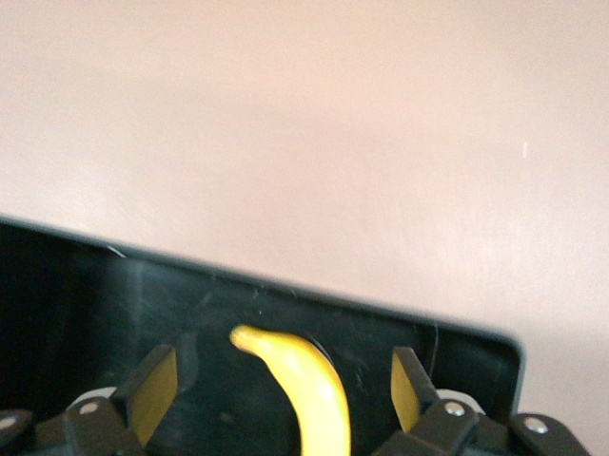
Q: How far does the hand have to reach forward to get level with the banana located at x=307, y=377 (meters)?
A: Something like 0.086 meters.
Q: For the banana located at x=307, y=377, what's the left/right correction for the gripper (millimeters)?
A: About 10 millimeters right.
